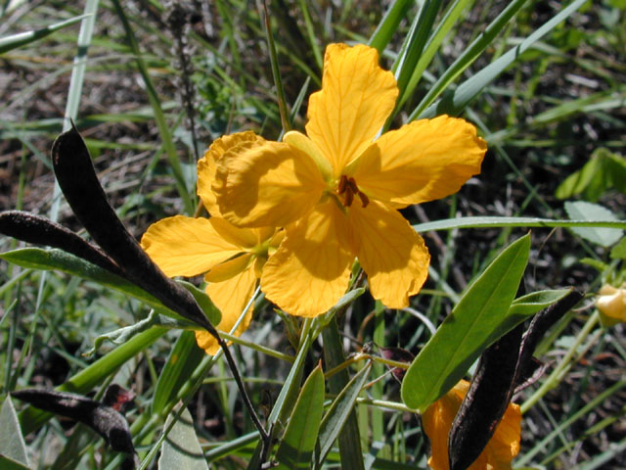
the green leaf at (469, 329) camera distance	12 centimeters.
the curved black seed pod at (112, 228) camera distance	10 centimeters.
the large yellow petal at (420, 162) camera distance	12 centimeters.
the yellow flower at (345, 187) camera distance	12 centimeters.
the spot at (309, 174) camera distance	12 centimeters.
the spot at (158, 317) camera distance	12 centimeters.
